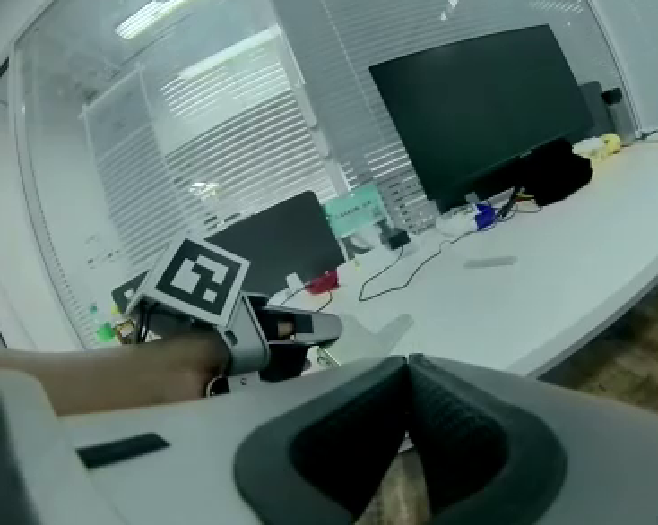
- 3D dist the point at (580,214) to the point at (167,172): 43.3 in
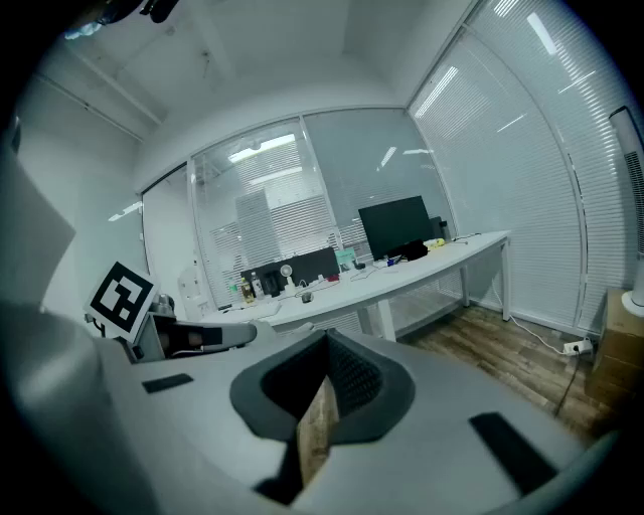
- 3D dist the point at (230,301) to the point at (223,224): 27.4 in
